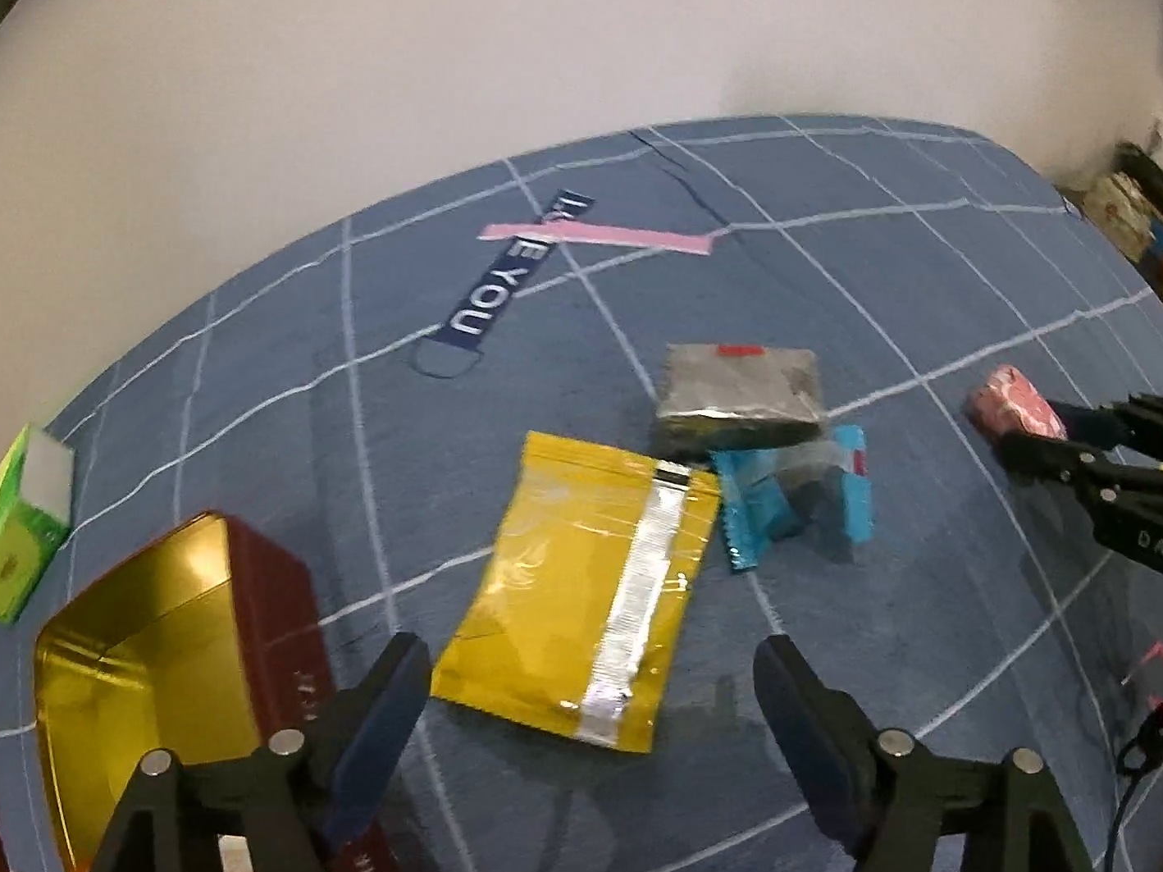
If the two objects were actually the same size, which would look bigger in the image, the yellow pouch or the pink strip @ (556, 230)?
[A] the pink strip
[B] the yellow pouch
[B] the yellow pouch
If this scene were split into depth-ordered layers for compositing, would the layer for the pink strip sit below the layer for the yellow pouch?
[A] no
[B] yes
[B] yes
